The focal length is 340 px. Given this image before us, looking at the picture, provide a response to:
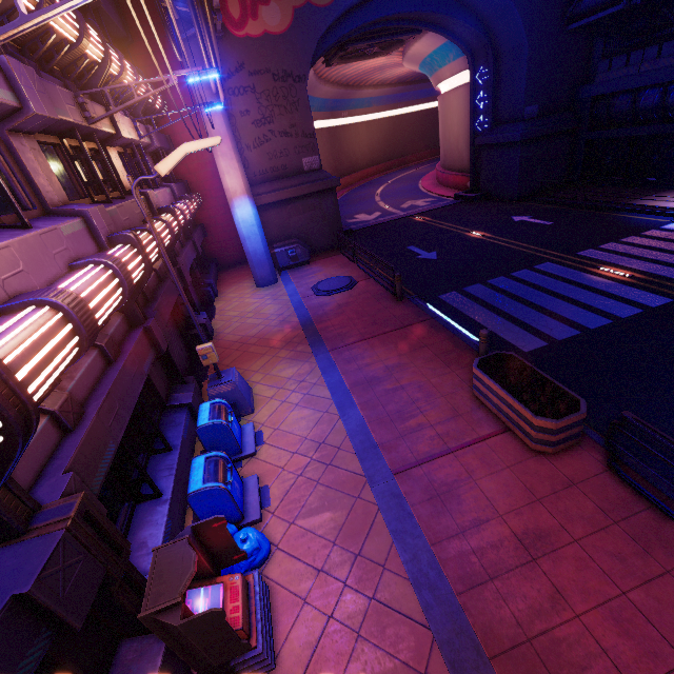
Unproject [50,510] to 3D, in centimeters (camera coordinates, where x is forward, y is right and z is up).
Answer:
(338, -288, -174)

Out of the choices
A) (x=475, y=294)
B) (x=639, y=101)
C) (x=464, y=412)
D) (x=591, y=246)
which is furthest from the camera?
(x=639, y=101)

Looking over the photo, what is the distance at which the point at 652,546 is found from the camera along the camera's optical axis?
4.68 m

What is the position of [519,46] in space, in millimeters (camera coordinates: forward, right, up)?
(19781, 10725, 17030)

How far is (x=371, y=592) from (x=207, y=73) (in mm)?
10991

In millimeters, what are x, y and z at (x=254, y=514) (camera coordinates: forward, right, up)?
(6152, -1509, -3240)

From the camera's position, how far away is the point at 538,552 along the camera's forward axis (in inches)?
192

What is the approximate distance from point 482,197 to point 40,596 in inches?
1151

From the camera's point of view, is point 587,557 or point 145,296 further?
point 145,296

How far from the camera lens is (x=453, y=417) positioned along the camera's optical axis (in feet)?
24.2

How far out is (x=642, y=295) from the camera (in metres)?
10.3

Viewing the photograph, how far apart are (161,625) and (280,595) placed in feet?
6.78

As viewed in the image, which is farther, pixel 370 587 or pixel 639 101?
pixel 639 101

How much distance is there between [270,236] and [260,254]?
360 centimetres

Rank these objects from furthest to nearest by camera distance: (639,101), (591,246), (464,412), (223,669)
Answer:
(639,101) → (591,246) → (464,412) → (223,669)

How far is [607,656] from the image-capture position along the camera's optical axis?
3863mm

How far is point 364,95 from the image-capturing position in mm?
46844

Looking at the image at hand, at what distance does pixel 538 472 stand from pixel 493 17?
2579cm

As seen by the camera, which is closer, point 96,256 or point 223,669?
point 223,669

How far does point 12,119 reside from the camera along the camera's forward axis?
17.8ft

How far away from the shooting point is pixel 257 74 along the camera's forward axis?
54.5 feet

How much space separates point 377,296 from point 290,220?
29.6 feet

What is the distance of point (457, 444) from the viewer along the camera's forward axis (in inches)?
265
